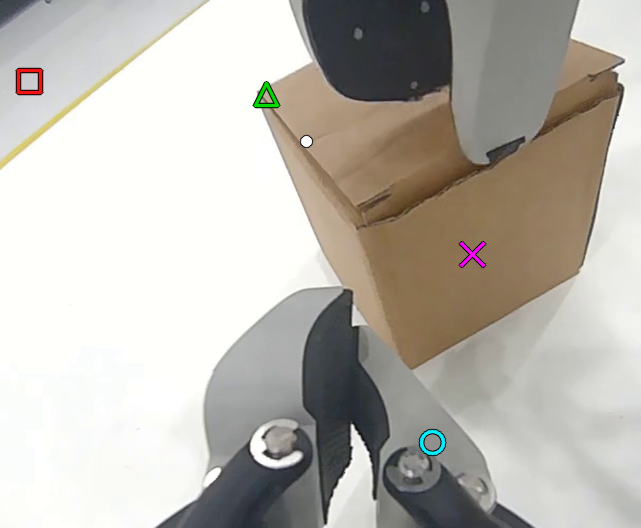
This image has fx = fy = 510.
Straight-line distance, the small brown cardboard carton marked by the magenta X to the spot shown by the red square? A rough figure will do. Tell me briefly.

approx 2409 millimeters

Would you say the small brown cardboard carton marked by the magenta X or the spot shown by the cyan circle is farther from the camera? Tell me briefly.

It's the small brown cardboard carton marked by the magenta X.

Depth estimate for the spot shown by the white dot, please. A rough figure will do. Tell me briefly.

That's 155 millimeters.

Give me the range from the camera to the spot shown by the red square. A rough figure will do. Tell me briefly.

The spot shown by the red square sits about 2118 millimeters away.

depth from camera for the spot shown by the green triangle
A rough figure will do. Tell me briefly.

I'd say 182 millimeters.

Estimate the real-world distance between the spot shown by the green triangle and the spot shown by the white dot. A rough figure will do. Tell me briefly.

Just about 37 millimeters.

